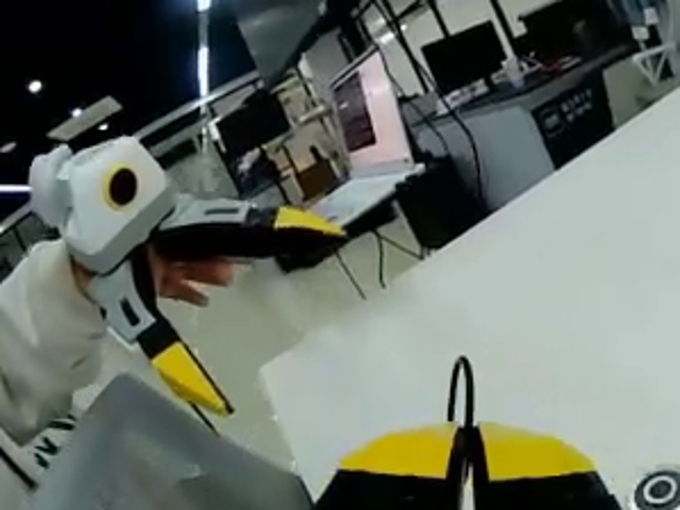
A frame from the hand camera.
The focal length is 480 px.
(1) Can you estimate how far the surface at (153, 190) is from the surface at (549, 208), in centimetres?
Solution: 58.8
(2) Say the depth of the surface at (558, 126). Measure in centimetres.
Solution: 210.3
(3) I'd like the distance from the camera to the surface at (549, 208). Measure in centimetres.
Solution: 68.4
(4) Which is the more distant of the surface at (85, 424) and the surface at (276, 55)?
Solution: surface at (276, 55)
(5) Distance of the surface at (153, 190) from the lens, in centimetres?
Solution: 29.6
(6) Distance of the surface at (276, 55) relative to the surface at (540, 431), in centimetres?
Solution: 86.7
